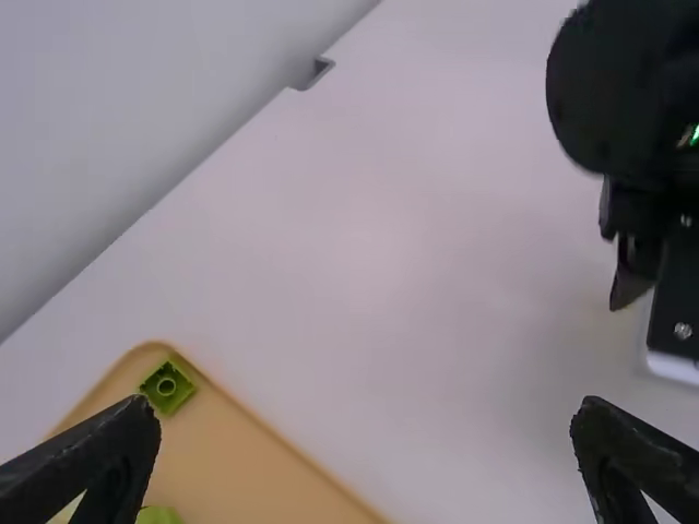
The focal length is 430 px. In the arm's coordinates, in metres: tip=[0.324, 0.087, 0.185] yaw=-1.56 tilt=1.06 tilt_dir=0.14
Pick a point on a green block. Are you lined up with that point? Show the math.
Green block: pixel (166, 388)
Spot straight below the gripper: (435, 503)
Error right in the image ≈ -0.200 m
Error up in the image ≈ 0.081 m
Image right, in the arm's axes = (cos(yaw), sin(yaw)) = (cos(-1.56), sin(-1.56)) = (0.011, -1.000)
Image up, in the arm's axes = (-sin(yaw), cos(yaw)) = (1.000, 0.011)
Move = error right × image right + error up × image up = -0.200 × (0.011, -1.000) + 0.081 × (1.000, 0.011) = (0.079, 0.201) m
New position = tip + move = (0.324, 0.087) + (0.079, 0.201) = (0.403, 0.288) m
Length of the move = √(0.079² + 0.201²) = 0.216 m
Lined up (within 0.02 m)? 0.216 ≥ 0.02, so no
